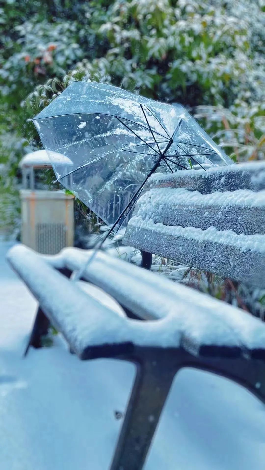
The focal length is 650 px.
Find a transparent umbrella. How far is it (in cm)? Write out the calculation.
Position in the image: (119, 145)
Opposite edges: (40, 136), (231, 160)
Apparent size = √((231 − 40)² + (160 − 136)²) = 193 px
Physical size ≈ 94.5 cm
Distance from the camera = focal length × physical size / apparent size = 650 × 94.5 / 193 = 318.3 cm
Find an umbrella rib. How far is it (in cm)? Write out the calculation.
Position in the image: (106, 155)
Opposite edges: (55, 182), (167, 140)
Apparent size = √((167 − 55)² + (182 − 140)²) = 120 px
Physical size ≈ 59.4 cm
Distance from the camera = focal length × physical size / apparent size = 650 × 59.4 / 120 = 321.8 cm
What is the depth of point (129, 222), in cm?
316.5
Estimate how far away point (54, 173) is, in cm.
319.6
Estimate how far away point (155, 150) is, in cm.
319.2
